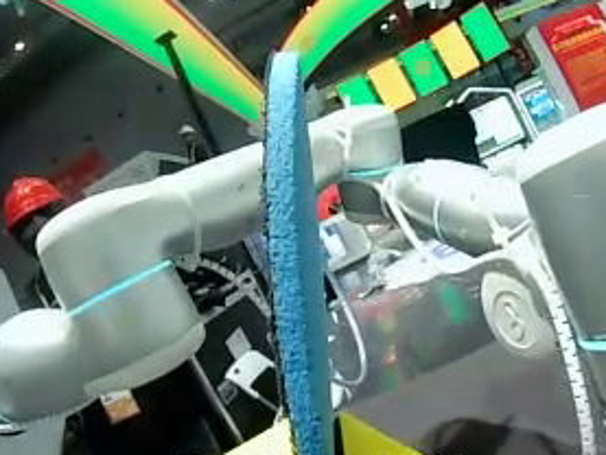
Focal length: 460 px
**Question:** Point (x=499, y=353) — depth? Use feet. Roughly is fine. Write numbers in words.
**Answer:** three feet

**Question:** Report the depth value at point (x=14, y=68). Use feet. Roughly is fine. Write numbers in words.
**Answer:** twenty feet

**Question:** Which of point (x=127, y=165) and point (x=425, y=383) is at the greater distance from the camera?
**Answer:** point (x=127, y=165)

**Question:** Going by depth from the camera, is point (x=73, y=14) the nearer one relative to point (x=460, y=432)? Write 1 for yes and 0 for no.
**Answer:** 0

